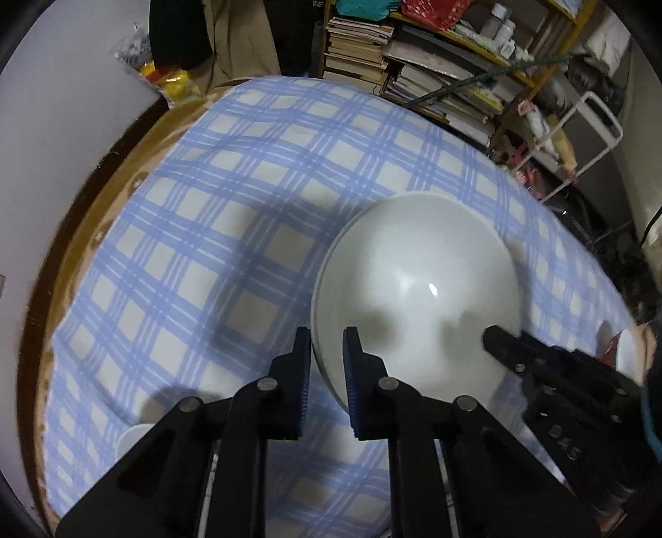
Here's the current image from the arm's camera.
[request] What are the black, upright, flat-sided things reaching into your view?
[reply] Gripper fingers
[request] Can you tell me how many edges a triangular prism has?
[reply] Nine edges
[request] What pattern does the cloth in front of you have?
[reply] The cloth has a blue and white checked pattern.
[request] What's the z-distance of the large white bowl near 418,290 from the camera?
[reply] 16.8 centimeters
[request] When you look at this photo, can you tell me which of the two, the blue checked tablecloth near 231,198 or point 185,302, is positioned farther away from the camera that took it?
[reply] the blue checked tablecloth near 231,198
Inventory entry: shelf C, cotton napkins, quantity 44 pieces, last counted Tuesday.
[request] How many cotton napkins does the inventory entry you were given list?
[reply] The entry lists 44 pieces.
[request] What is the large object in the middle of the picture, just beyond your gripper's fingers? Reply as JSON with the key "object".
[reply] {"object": "bowl"}
[request] dist the large white bowl near 418,290 to the blue checked tablecloth near 231,198?
[reply] 15.9 centimeters
